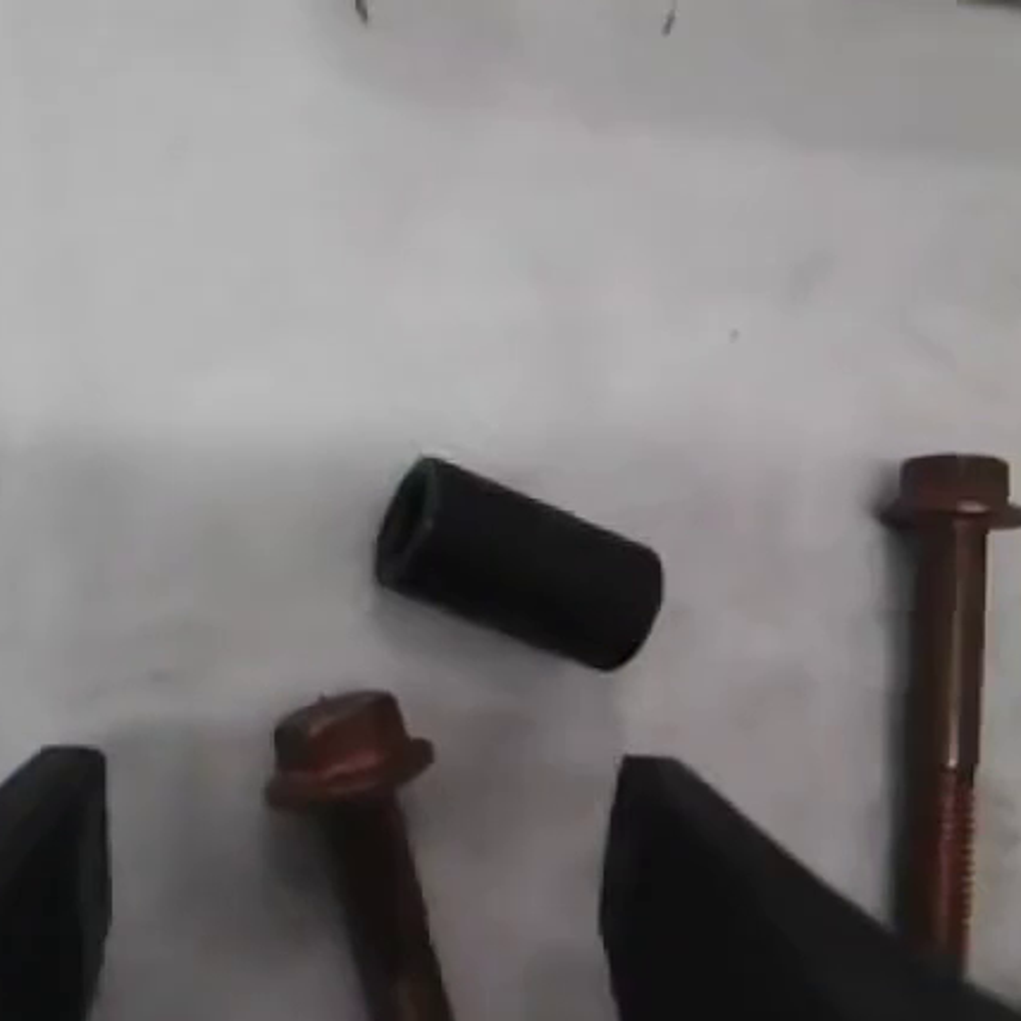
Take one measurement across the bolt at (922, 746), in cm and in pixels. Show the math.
Real size ≈ 6.6 cm
Edge pixels: (899, 912), (965, 457)
Size in pixels = √((965 − 899)² + (912 − 457)²) = 460 px
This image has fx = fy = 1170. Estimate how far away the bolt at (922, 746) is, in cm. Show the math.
Distance = focal length × real size / size in pixels = 1170 × 6.6 / 460 = 16.8 cm
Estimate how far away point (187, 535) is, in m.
0.149
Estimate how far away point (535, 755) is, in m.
0.159
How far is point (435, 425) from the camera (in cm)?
16.2
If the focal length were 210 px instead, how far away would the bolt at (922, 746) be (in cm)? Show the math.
Distance = focal length × real size / size in pixels = 210 × 6.6 / 460 = 3.0 cm
